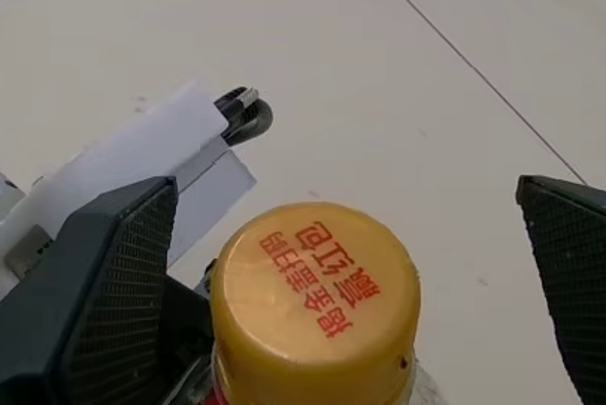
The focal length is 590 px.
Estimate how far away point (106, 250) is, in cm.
7.3
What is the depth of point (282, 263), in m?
0.077
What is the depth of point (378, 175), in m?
0.353
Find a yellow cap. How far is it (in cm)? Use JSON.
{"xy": [317, 296], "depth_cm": 7.6}
